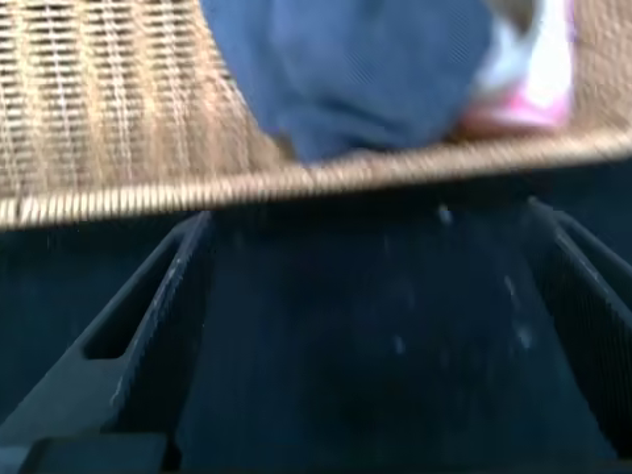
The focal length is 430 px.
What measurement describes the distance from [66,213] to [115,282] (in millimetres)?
42

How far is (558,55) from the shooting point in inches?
7.56

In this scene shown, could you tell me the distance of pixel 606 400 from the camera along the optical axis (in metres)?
0.083

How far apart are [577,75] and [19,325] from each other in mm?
308

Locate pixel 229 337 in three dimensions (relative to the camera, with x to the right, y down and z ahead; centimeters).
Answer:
(-4.5, 5.3, 22.7)

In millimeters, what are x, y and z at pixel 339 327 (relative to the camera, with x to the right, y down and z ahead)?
(13, 49, 231)

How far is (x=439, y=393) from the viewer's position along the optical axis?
0.782ft

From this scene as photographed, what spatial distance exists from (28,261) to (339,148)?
0.537 feet

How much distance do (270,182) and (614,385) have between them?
0.455ft

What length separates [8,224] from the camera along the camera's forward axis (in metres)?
0.198

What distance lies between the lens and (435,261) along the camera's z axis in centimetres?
23.4

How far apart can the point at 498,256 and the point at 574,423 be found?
0.376ft

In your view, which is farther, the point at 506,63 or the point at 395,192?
the point at 395,192

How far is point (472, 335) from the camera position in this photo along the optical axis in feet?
0.781

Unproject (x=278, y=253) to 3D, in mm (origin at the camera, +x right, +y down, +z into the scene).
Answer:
(-20, 9, 228)

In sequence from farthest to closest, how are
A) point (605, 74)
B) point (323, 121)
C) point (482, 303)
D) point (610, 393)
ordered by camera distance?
point (482, 303)
point (605, 74)
point (323, 121)
point (610, 393)

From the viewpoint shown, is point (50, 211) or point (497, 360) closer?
point (50, 211)

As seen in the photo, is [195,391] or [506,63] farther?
[195,391]

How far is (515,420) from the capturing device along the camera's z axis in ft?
0.800

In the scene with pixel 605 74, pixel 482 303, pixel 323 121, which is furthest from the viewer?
pixel 482 303

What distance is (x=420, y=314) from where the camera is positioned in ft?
0.769

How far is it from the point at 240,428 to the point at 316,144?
156 millimetres

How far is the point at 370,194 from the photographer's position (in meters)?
0.229
